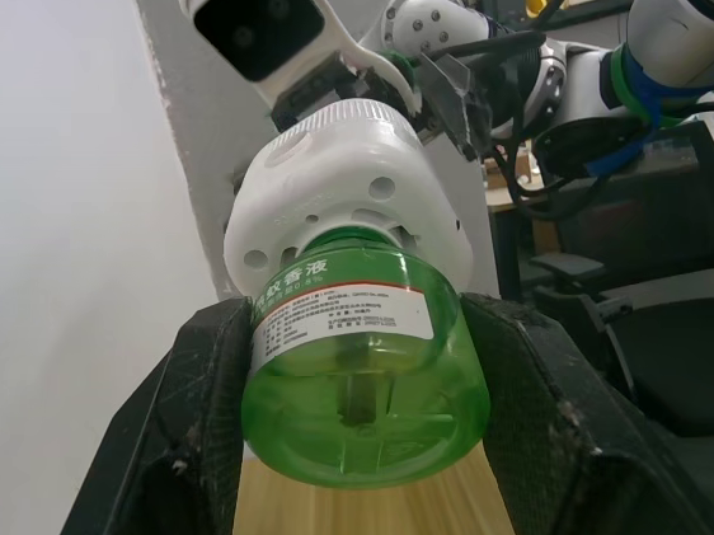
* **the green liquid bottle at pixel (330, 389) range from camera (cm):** 7.8
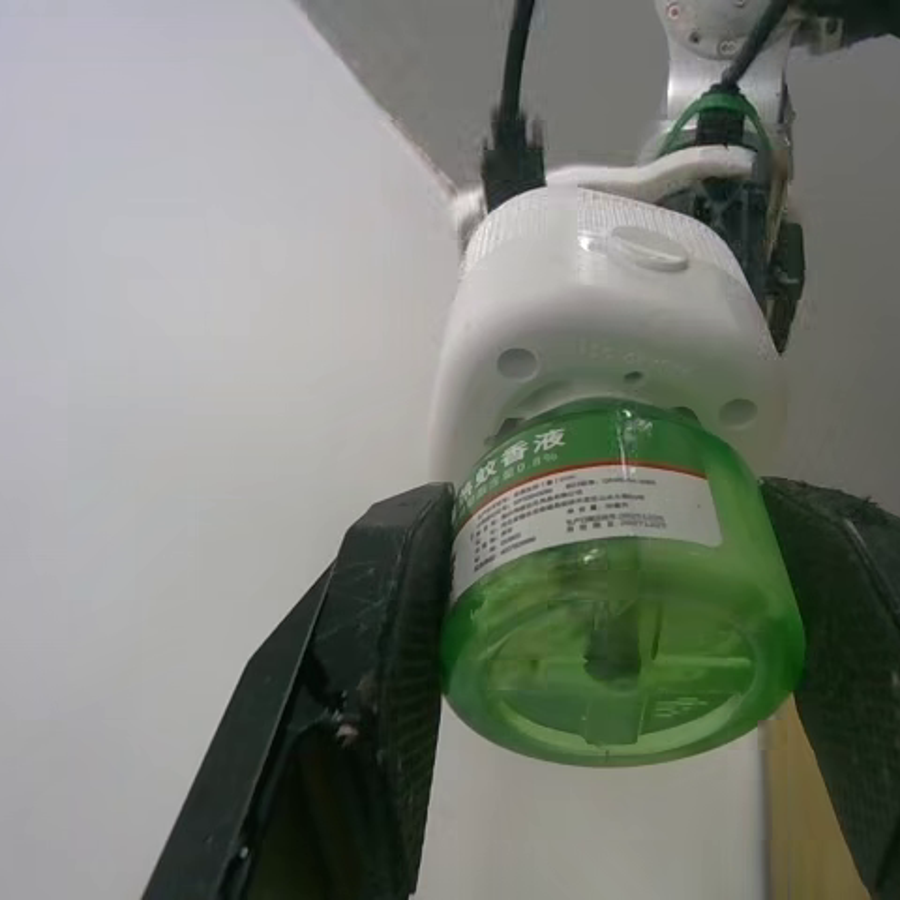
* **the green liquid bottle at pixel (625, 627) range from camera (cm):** 7.5
